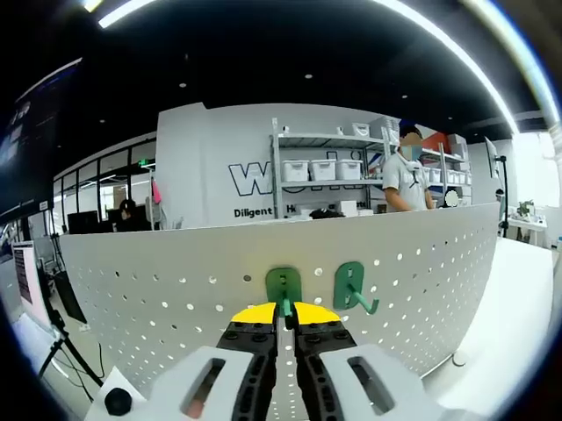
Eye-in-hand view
The camera sees pixel (x=155, y=157) at a depth of 7 feet.
Of the pair pixel (x=355, y=129) and the white pegboard at (x=422, y=263), the one farther out is pixel (x=355, y=129).
In camera coordinates, pixel (x=204, y=125) has a depth of 8 feet.
